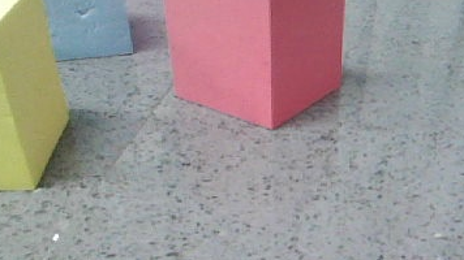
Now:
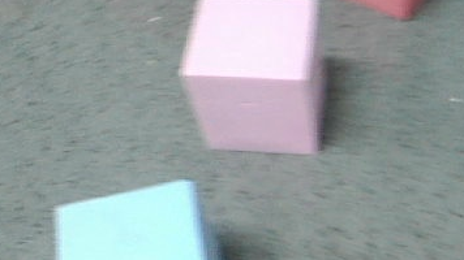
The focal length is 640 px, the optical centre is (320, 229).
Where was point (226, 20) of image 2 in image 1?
out of view
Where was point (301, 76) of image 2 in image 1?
out of view
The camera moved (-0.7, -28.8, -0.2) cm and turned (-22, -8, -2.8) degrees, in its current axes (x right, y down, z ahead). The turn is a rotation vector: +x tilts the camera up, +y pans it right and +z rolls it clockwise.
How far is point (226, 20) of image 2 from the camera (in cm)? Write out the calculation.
In image 1: out of view, so can't triangulate
Depth ≈ 34.1 cm
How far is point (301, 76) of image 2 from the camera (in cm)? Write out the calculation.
In image 1: out of view, so can't triangulate
Depth ≈ 31.8 cm
